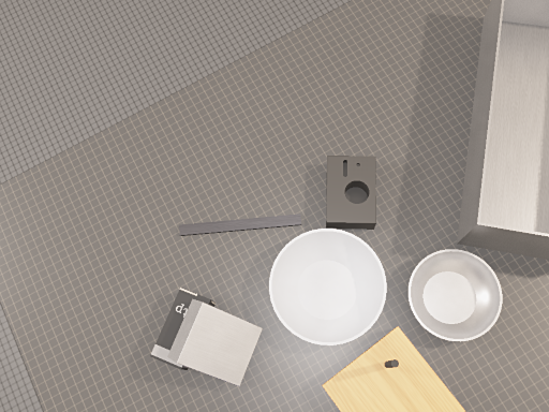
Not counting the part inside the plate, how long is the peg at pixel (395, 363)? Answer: Approximately 6.3 centimetres.
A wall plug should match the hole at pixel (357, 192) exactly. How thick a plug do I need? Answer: Approximately 2.9 centimetres.
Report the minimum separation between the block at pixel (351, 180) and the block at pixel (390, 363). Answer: Approximately 12.0 centimetres.
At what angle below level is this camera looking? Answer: Approximately 73°.
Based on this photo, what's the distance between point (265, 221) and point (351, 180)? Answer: Approximately 11.6 centimetres.
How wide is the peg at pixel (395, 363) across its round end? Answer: Approximately 0.8 centimetres.
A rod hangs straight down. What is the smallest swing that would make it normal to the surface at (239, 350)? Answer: Approximately 35°.
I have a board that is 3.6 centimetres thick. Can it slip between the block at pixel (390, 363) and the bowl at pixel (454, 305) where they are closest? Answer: No.
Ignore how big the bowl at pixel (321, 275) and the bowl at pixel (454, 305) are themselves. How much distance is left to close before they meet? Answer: Approximately 2.6 centimetres.
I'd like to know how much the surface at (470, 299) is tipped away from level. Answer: Approximately 0°.
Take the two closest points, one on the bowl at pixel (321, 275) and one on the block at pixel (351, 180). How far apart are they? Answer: Approximately 1.2 centimetres.
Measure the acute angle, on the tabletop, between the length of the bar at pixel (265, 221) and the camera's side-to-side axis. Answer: Approximately 4°.
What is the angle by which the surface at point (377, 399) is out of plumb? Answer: Approximately 90°.
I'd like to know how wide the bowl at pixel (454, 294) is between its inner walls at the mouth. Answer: Approximately 9.8 centimetres.
